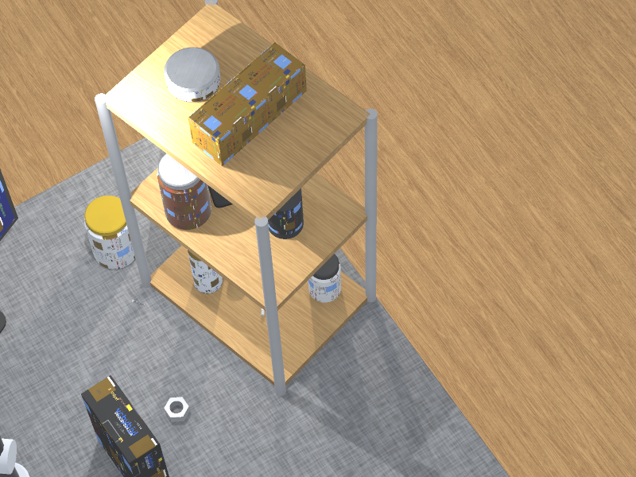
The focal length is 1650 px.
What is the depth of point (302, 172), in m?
2.483
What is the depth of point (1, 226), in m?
3.035
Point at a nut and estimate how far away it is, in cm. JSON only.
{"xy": [174, 403], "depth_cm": 295.6}
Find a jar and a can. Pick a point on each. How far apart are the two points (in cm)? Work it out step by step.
Jar: pixel (108, 232), depth ≈ 299.0 cm
Can: pixel (192, 74), depth ≈ 253.6 cm
Offset across the image ≈ 30.6 cm
Depth offset = 299.0 - 253.6 = 45.4 cm
Straight-line distance = √(offset across the image² + depth offset²) = √(30.6² + 45.4²) = 54.7 cm
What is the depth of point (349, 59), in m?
4.426
